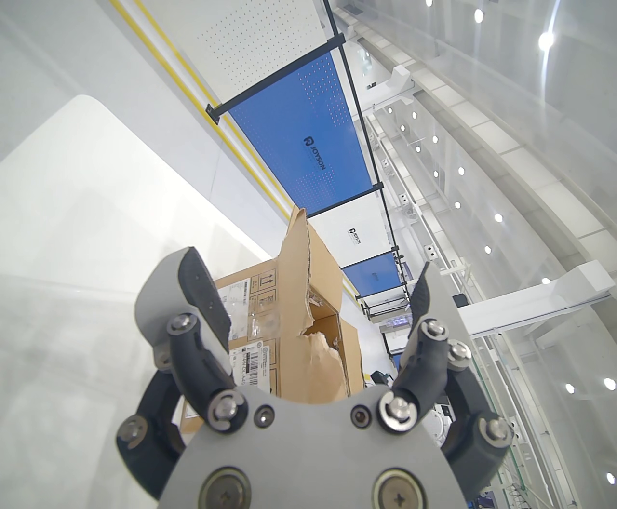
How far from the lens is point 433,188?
8.755 meters

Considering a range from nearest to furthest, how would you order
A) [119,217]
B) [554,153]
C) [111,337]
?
[111,337]
[119,217]
[554,153]

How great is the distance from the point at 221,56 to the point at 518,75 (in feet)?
27.187

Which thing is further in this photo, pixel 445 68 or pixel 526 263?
pixel 445 68

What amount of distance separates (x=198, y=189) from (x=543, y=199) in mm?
8565

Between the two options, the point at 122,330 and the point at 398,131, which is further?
the point at 398,131

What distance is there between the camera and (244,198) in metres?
1.977

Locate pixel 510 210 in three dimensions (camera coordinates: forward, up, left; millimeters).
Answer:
(7300, 1450, -6438)

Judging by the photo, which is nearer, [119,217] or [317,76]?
[119,217]

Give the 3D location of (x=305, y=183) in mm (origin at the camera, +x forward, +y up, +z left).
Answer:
(2586, 800, 97)

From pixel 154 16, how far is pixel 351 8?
1148.7 cm

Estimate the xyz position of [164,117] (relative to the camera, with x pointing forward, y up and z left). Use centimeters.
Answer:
(135.1, 84.1, 91.9)

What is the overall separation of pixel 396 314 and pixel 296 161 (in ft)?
17.054

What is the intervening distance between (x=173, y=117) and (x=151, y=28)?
693 millimetres

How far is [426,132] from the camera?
8.879 m

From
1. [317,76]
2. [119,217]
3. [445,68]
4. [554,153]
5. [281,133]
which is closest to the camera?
[119,217]

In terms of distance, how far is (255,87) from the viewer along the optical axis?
178.0 centimetres

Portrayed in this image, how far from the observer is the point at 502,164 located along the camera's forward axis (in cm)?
707.4

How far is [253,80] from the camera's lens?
1743 millimetres

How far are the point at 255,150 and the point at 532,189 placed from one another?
8022 millimetres

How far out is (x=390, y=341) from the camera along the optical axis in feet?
22.648

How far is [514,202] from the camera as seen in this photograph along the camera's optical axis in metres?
7.238

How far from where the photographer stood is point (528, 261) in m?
6.726
